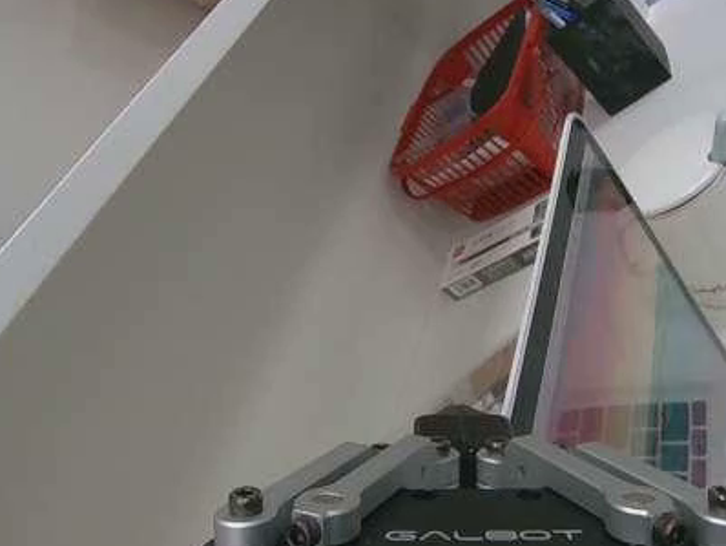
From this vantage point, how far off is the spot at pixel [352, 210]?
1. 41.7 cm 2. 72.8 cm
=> 2. 72.8 cm
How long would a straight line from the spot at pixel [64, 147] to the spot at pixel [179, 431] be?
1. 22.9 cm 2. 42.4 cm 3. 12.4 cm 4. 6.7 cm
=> 1. 22.9 cm
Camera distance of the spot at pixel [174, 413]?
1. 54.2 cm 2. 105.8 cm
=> 1. 54.2 cm
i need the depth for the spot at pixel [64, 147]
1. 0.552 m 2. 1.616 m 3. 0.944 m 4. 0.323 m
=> 1. 0.552 m
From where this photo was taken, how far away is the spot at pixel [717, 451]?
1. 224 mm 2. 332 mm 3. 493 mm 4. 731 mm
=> 2. 332 mm
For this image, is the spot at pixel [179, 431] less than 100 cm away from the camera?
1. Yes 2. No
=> 1. Yes
